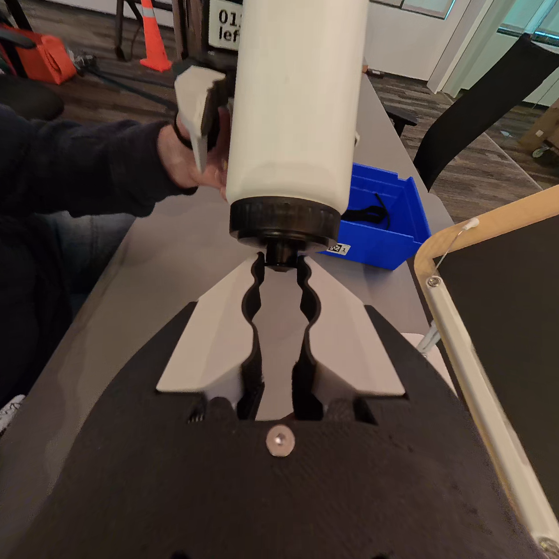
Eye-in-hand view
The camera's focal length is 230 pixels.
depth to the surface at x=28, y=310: 1.0 ft
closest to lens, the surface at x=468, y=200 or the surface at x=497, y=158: The surface at x=468, y=200
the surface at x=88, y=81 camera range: 7.7 ft
